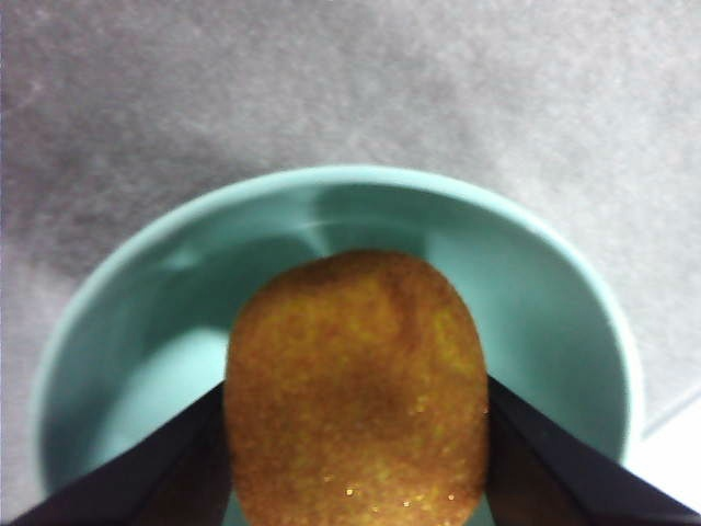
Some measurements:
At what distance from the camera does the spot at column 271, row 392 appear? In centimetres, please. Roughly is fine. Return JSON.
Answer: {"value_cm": 9}
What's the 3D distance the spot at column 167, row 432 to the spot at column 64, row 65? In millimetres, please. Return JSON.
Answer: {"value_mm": 96}
